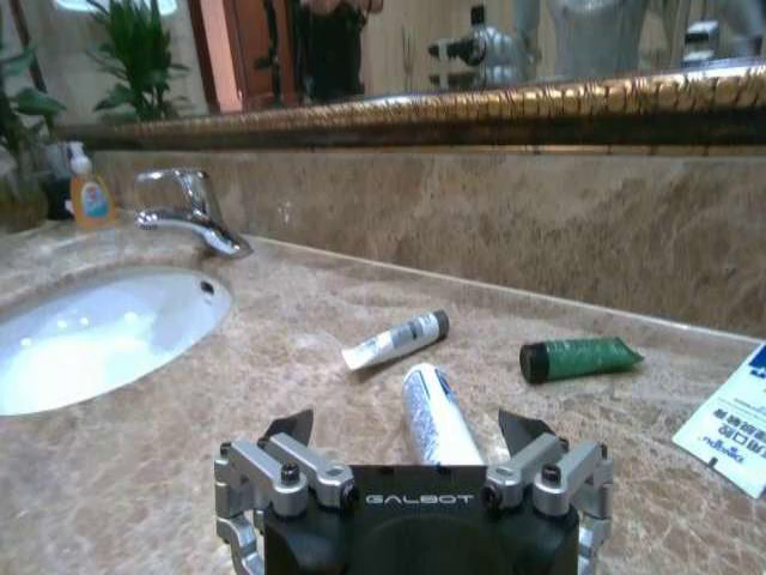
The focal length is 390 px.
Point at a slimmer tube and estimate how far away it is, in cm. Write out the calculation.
Location: (394, 339)
Opposite edges: (347, 365), (448, 319)
Apparent size = sqrt((448 - 347)^2 + (365 - 319)^2) = 111 px
Real size: about 11.2 cm
Distance = focal length * real size / apparent size = 390 * 11.2 / 111 = 39.4 cm
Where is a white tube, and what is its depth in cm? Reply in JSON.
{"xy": [433, 417], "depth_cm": 26.4}
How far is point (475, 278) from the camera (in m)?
0.51
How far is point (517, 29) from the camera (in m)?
1.23
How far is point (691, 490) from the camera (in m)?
0.24
